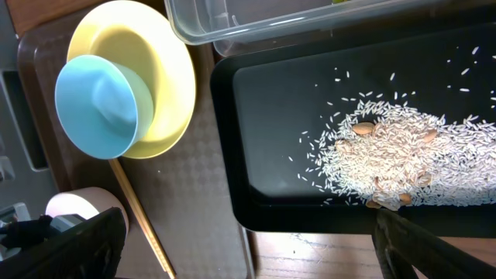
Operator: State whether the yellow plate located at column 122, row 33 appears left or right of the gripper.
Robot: left
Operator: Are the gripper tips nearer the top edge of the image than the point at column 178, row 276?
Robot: yes
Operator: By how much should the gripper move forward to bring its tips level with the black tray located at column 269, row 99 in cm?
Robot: approx. 19.7 cm
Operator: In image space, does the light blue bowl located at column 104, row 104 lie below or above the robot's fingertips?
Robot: above
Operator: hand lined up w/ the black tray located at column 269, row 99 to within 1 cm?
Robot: no
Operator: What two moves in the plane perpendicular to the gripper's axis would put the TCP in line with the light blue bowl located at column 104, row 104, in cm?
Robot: left: 19.3 cm / down: 2.7 cm
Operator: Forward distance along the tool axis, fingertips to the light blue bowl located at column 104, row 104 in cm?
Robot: approx. 25.3 cm
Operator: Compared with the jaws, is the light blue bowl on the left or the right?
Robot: left
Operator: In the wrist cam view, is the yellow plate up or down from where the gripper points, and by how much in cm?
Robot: up: 6.1 cm
